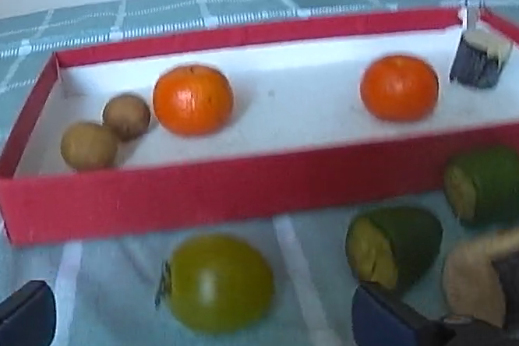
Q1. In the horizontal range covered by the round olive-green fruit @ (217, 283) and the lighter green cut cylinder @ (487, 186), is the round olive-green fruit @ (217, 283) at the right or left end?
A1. Left

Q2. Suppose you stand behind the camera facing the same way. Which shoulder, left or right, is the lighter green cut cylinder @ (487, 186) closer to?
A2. Right

